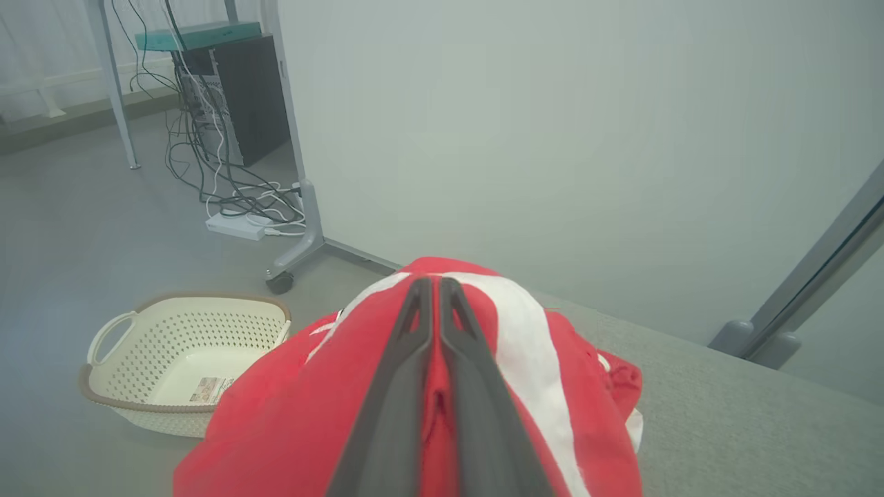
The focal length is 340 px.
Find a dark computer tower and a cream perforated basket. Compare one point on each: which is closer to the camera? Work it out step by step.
Dark computer tower: at (237, 67), depth ≈ 116.6 cm
Cream perforated basket: at (197, 335), depth ≈ 65.4 cm
Comparison: 65.4 < 116.6
Closer to the camera: cream perforated basket
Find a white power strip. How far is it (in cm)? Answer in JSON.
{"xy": [235, 226], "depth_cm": 101.2}
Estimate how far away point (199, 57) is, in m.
1.054
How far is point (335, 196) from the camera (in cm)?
79.9
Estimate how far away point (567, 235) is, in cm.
60.1
